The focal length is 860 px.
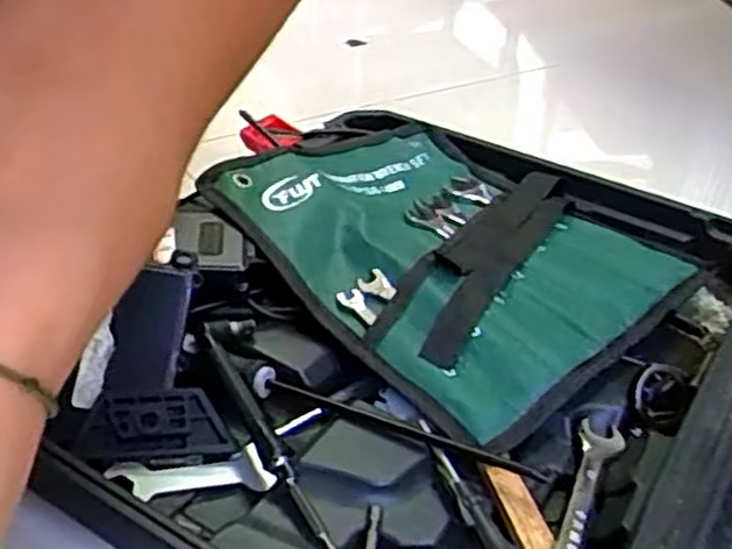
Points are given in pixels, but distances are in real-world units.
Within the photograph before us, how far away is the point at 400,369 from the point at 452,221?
147 millimetres

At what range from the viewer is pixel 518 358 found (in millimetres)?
450

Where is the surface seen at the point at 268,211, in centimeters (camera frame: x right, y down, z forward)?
(-5.8, -3.7, 50.8)

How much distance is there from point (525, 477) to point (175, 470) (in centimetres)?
16.8

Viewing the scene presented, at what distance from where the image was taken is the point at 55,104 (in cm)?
19.6

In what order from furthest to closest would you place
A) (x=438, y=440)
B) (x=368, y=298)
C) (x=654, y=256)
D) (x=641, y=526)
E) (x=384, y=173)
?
(x=384, y=173)
(x=654, y=256)
(x=368, y=298)
(x=438, y=440)
(x=641, y=526)

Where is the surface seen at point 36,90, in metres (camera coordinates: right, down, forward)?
(-0.076, -0.042, 0.196)

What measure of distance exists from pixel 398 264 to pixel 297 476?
0.484 feet

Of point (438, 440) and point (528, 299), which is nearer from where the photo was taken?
point (438, 440)

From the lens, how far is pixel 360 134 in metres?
0.65

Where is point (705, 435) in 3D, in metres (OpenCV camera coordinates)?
(0.159, 0.076, 0.412)

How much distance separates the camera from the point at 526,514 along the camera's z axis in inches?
15.64

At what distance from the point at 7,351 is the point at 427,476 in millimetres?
278

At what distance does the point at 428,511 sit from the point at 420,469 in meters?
0.02

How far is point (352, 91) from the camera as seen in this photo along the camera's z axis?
1.82 metres

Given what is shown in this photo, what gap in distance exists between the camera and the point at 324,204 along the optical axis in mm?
516

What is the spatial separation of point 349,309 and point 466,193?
17.6cm

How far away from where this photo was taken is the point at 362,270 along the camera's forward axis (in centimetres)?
49.6

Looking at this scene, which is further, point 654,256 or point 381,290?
point 654,256

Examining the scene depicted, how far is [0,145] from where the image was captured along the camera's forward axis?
7.44 inches

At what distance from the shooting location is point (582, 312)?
0.48 m

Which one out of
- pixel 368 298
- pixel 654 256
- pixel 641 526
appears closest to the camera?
pixel 641 526

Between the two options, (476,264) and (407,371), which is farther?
(476,264)
